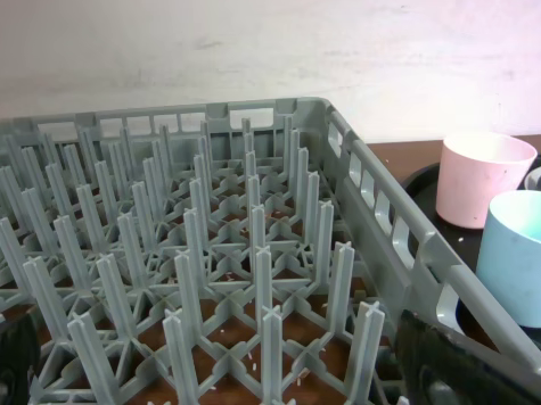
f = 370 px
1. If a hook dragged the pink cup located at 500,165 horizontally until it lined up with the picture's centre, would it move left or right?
left
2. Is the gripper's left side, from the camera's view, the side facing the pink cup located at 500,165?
no
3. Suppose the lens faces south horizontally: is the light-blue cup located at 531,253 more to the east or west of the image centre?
west
